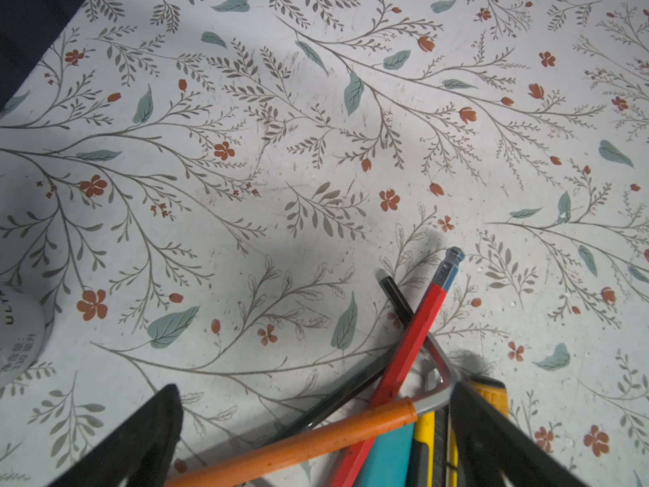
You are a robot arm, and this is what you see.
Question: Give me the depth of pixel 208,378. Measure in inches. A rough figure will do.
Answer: 6 inches

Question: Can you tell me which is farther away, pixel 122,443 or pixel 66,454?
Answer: pixel 66,454

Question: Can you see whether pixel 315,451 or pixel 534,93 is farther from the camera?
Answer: pixel 534,93

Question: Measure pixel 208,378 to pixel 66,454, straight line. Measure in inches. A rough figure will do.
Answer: 3 inches

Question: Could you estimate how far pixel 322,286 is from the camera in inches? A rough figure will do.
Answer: 7 inches

